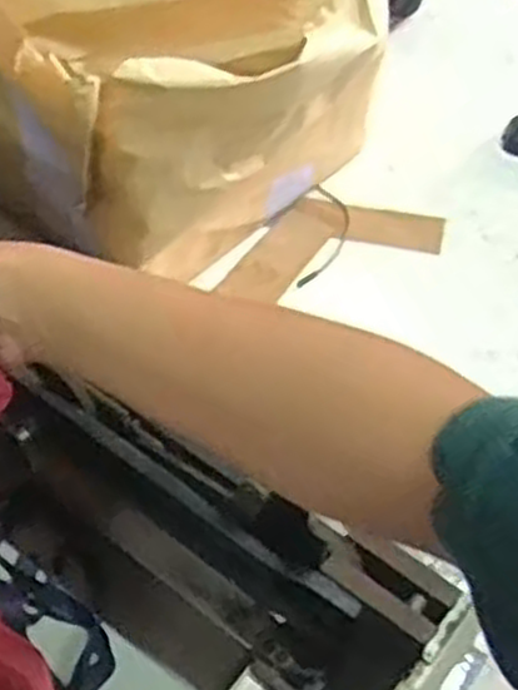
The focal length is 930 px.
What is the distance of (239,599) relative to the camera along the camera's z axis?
65.3 centimetres

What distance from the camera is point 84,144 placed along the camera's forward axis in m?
0.724

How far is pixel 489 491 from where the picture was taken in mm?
344

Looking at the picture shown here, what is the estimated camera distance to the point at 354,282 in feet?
3.177

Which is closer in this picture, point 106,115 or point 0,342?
point 0,342

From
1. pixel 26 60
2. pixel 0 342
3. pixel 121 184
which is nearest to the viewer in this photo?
pixel 0 342

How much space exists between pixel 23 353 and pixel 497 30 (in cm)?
91.6

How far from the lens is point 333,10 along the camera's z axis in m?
0.863

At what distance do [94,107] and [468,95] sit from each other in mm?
589

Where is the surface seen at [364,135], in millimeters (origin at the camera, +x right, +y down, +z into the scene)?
(114, -226, 1048)

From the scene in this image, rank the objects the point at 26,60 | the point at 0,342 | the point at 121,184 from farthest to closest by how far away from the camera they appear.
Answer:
1. the point at 121,184
2. the point at 26,60
3. the point at 0,342

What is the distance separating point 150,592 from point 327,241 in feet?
1.537

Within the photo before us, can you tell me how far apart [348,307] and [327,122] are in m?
0.187

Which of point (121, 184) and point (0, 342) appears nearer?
point (0, 342)

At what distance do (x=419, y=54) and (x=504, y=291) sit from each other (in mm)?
342

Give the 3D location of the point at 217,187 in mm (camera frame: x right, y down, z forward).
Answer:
(-39, -140, 850)

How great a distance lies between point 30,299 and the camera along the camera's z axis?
1.327ft

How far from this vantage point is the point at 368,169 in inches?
43.23

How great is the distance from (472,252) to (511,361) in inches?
5.22

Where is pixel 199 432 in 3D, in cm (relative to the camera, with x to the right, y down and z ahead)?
(-2.7, 4.0, 41.5)

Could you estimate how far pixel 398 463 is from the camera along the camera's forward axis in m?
0.383

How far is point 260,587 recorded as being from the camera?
674mm

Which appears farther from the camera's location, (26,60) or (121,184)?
(121,184)
